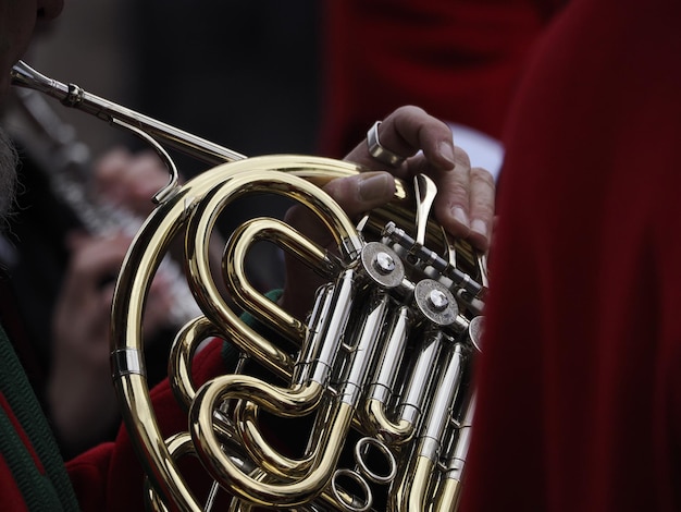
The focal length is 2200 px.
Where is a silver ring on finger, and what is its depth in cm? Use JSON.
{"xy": [380, 148], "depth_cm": 111.5}
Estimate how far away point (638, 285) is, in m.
0.75
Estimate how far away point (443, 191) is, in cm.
109.1
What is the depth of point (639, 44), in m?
0.76
